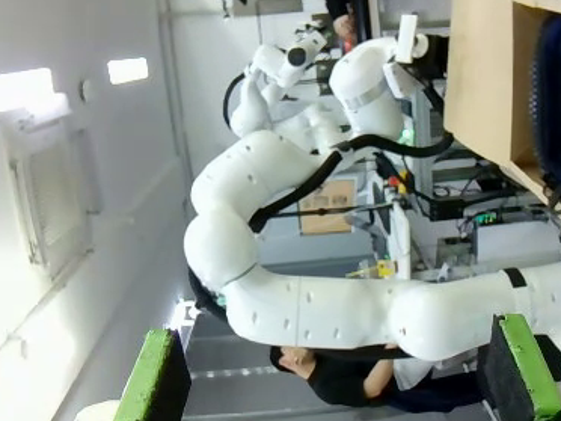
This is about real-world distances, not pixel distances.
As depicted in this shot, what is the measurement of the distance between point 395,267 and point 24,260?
178.4cm

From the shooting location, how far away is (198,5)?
5656 millimetres

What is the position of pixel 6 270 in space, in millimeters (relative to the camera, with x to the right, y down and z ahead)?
(-1267, 283, 2329)

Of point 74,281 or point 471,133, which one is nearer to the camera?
point 471,133

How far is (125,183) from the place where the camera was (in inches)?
162.62

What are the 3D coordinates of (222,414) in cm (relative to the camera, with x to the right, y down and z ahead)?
(-46.9, 161.8, 417.1)

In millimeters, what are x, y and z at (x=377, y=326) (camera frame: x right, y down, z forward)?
(144, 173, 799)

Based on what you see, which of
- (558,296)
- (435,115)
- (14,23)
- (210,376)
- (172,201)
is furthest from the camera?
(172,201)

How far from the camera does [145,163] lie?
4.672 meters

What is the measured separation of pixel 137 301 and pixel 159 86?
228.2 centimetres

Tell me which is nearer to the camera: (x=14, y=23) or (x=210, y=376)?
(x=14, y=23)

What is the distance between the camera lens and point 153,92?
507.4 cm

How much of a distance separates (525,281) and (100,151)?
3.361 m

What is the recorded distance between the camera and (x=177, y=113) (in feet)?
19.021

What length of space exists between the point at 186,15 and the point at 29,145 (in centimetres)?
352.4

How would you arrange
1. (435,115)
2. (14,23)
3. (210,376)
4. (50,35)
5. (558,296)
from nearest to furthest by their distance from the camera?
(558,296), (435,115), (14,23), (50,35), (210,376)

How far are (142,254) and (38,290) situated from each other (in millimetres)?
1737

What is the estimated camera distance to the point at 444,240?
96.76 inches

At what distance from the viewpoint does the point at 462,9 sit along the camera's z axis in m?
0.808

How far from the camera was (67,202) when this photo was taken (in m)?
3.049

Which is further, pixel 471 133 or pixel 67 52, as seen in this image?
pixel 67 52

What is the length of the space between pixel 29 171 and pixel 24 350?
0.888 metres

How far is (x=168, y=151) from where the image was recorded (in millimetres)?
5516
